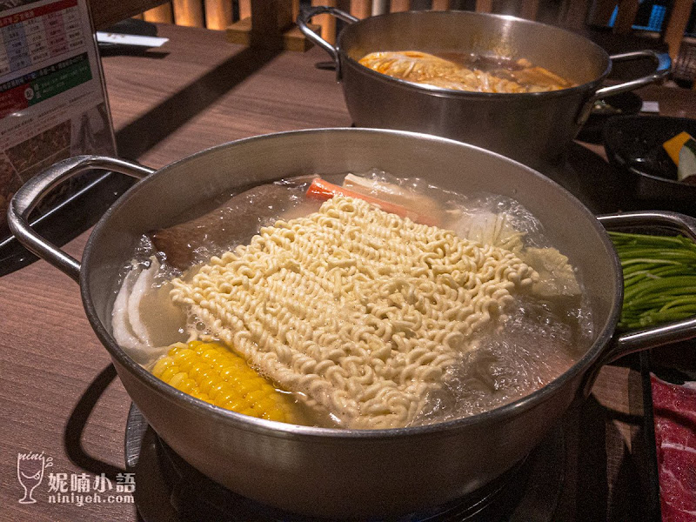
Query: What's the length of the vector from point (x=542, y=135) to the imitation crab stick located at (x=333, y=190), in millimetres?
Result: Best guess: 136 millimetres.
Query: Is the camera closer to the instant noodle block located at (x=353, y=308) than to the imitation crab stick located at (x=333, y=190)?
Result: Yes.
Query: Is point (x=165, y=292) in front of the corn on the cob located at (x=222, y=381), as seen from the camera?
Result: No.
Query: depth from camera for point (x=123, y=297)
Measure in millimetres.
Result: Roughly 338 millimetres from the viewpoint.
